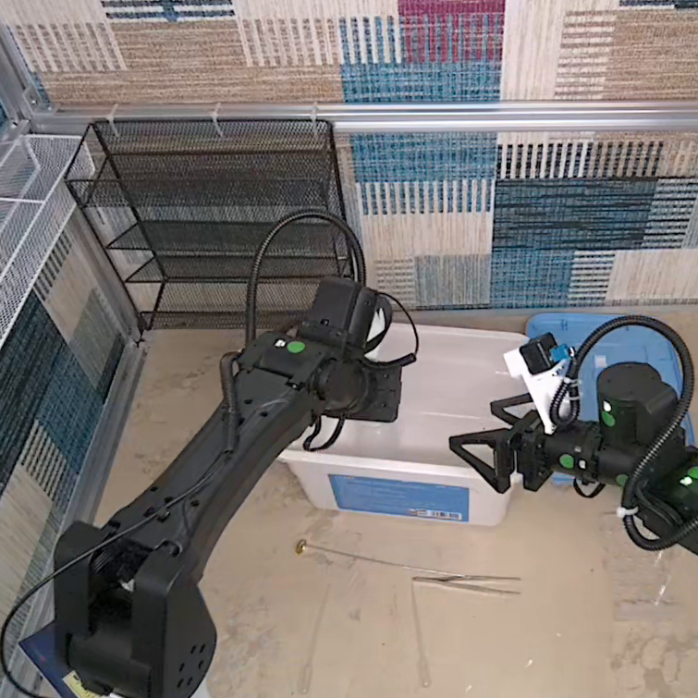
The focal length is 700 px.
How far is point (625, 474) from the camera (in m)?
0.660
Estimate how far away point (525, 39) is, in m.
0.915
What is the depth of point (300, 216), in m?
0.717
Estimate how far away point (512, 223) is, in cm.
114.7
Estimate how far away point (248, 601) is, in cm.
90.2
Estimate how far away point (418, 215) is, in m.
1.135
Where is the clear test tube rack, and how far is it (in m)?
(642, 592), 0.894 m
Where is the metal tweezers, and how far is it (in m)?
(453, 579), 0.919 m
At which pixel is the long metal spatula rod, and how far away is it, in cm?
(302, 546), 94.8 cm
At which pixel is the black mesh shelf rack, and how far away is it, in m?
(218, 224), 1.123 m
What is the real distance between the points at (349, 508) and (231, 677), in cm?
24.8
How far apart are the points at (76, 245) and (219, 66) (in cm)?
38.0
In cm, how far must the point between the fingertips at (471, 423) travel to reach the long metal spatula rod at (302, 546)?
33.3
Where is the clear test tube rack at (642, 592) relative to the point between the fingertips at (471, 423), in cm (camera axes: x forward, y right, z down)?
12.1, 22.3, 22.2
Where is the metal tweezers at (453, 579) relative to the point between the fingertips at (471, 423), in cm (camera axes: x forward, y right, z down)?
14.6, -1.8, 21.2
